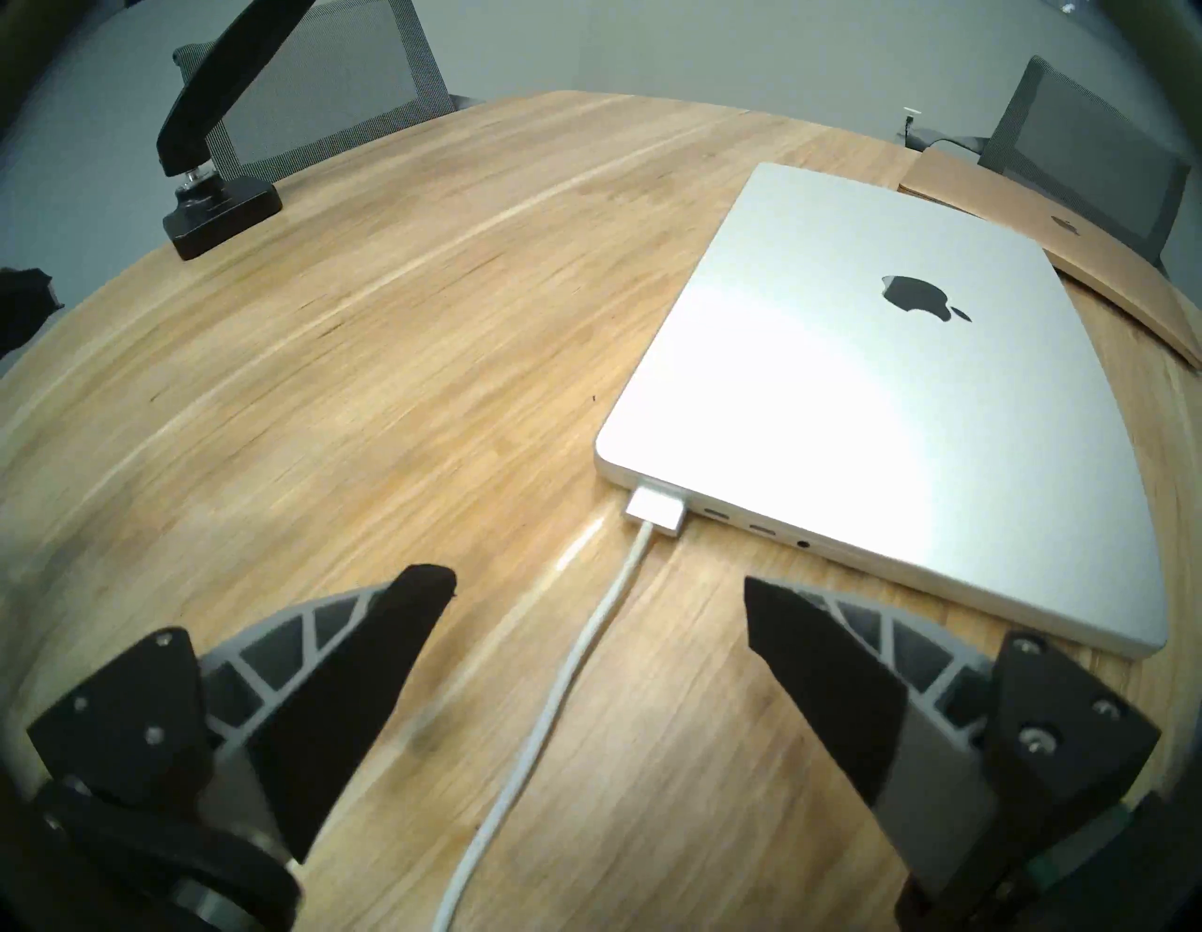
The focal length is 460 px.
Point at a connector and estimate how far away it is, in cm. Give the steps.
Position in the image: (654, 509)
Edge pixels: (630, 498), (683, 522)
Apparent span = √((683 − 630)² + (522 − 498)²) = 58 px
Real span ≈ 1.8 cm
Depth = focal length × real span ÷ apparent span = 460 × 1.8 ÷ 58 = 14.3 cm
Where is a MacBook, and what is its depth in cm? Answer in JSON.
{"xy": [911, 415], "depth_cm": 15.9}
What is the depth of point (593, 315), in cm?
22.9
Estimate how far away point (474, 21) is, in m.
1.435
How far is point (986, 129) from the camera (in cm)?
137.3
